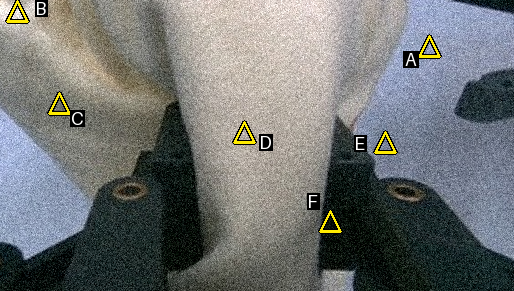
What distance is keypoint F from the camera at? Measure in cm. 9.1 centimetres
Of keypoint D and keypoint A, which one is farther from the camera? keypoint A
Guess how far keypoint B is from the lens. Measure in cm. 10.7 centimetres
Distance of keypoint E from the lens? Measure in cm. 27.4 centimetres
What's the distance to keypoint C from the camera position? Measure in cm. 12.1 centimetres
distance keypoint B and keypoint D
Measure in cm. 8.1 centimetres
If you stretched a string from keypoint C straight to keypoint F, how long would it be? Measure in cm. 9.1 centimetres
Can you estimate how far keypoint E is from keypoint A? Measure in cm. 12.8 centimetres
